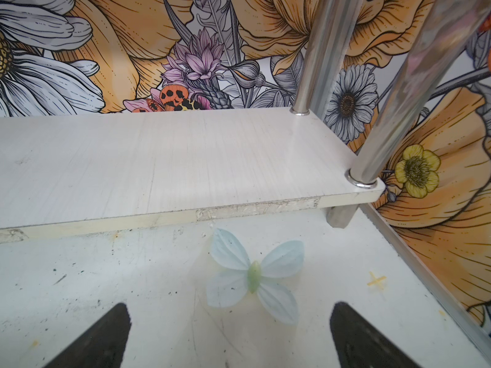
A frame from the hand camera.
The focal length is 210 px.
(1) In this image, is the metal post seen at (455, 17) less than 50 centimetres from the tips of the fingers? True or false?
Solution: True.
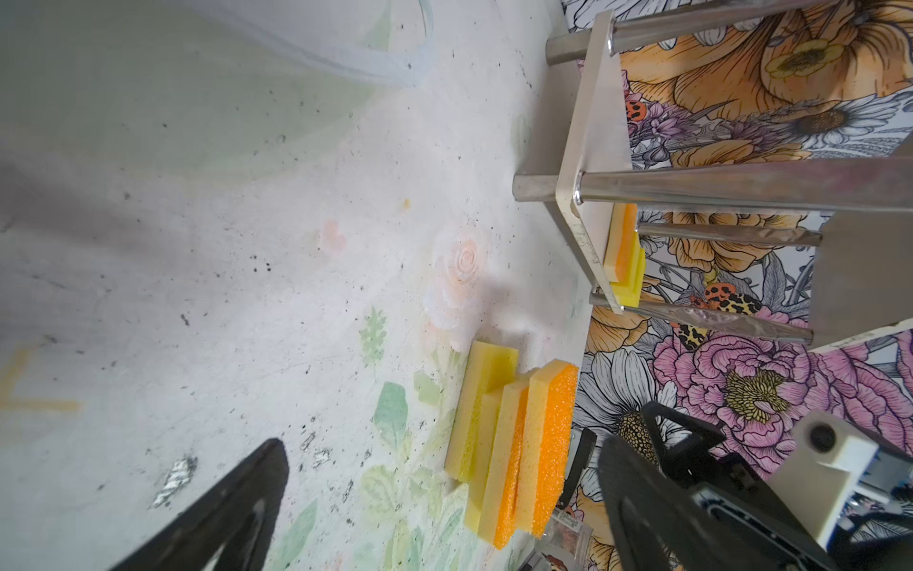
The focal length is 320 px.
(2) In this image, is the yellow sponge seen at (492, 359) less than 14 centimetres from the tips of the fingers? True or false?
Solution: False.
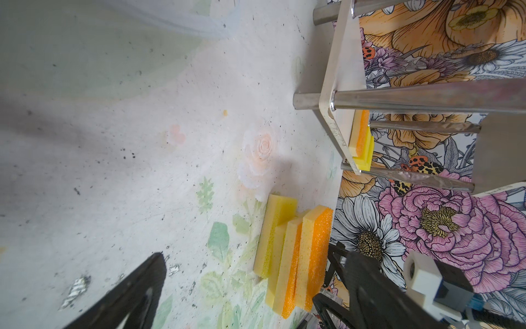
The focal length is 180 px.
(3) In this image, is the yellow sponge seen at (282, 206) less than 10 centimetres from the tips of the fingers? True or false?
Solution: False.
